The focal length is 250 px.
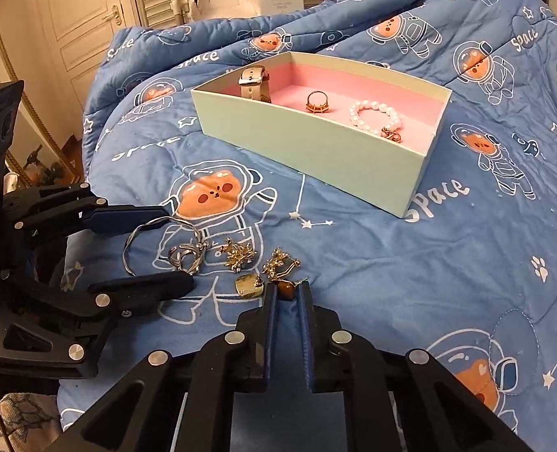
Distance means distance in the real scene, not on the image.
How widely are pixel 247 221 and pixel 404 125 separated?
7.12 inches

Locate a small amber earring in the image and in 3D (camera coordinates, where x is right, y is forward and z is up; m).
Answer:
(285, 292), at (0.003, 0.117, -0.032)

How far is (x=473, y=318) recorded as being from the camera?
0.317ft

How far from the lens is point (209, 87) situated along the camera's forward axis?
0.203 meters

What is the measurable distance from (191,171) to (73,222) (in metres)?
0.097

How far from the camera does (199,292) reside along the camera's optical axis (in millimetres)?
120

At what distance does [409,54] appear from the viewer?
10.50 inches

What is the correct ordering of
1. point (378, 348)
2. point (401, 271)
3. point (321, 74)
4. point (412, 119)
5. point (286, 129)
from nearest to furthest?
point (378, 348), point (401, 271), point (286, 129), point (412, 119), point (321, 74)

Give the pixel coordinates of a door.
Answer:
(77, 19)

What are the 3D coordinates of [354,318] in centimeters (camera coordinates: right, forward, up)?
(3.5, 10.8, -4.3)

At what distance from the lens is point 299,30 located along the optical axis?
0.309 meters

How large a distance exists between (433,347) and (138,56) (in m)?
0.480

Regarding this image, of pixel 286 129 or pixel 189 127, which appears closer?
pixel 286 129

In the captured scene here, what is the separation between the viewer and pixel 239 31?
321 millimetres

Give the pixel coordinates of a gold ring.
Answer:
(316,101)

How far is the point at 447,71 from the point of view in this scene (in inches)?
9.63

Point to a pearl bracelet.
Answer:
(375, 115)

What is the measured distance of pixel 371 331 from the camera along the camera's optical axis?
0.338ft

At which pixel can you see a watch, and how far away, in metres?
(252, 81), 0.178 metres

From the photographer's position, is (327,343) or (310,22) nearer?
(327,343)

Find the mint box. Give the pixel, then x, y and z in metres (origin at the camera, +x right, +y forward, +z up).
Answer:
(309, 150), at (0.020, 0.153, 0.048)

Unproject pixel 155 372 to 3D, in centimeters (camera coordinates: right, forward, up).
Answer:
(-3.8, 5.9, -4.4)

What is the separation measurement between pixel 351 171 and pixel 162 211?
12.3cm
